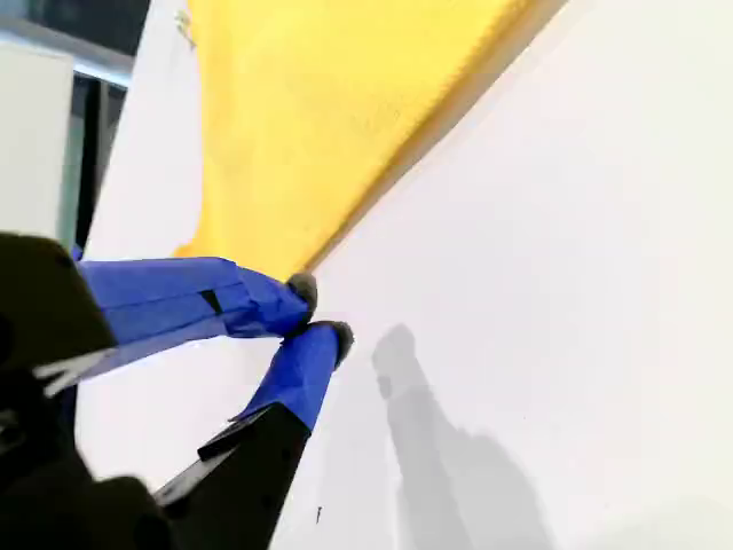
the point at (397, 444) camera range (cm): 17.0
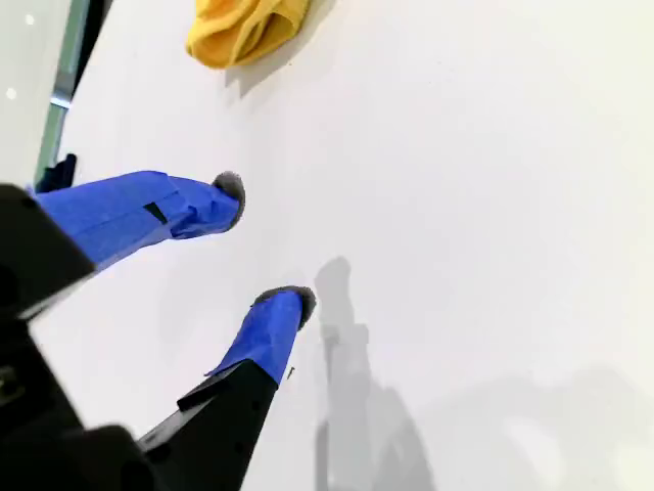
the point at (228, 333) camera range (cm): 24.4
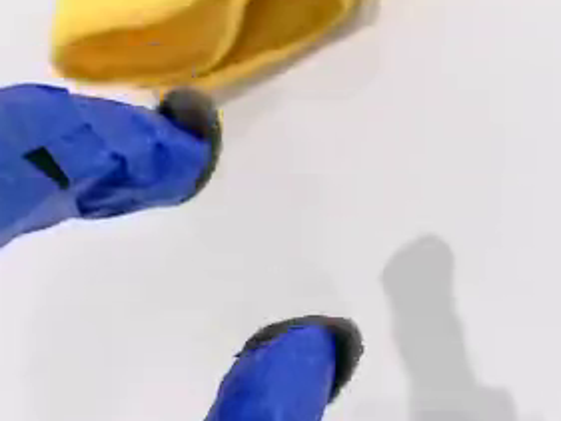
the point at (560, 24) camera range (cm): 17.8
